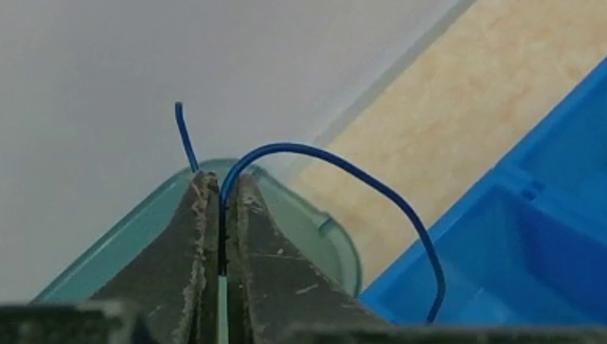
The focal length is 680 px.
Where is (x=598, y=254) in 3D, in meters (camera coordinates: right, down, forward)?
(0.203, 0.055, 0.503)

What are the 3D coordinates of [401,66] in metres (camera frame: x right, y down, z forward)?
(0.114, -0.126, 0.812)

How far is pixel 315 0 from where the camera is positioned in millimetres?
706

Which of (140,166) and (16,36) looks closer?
(16,36)

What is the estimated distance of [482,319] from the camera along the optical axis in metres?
0.60

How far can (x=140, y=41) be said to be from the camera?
23.04 inches

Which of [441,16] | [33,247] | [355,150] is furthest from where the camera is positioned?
[441,16]

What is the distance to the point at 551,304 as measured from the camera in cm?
59.0

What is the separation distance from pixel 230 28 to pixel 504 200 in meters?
0.29

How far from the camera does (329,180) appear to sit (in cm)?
74.0

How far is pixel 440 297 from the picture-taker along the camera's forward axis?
1.851ft

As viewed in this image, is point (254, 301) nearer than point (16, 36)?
Yes

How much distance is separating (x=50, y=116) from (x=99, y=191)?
0.10 meters

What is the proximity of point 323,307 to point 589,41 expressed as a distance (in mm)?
748

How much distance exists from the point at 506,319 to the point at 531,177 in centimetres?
12.9

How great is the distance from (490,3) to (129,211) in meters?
0.50

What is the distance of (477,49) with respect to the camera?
2.598 ft

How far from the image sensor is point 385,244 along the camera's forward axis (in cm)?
67.4

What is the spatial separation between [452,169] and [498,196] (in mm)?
156

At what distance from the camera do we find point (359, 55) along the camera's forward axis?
0.79 m

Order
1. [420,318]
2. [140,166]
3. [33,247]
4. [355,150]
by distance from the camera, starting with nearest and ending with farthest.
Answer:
[420,318]
[33,247]
[140,166]
[355,150]

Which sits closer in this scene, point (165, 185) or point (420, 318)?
point (420, 318)

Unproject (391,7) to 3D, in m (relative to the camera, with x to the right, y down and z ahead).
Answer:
(0.102, -0.194, 0.794)
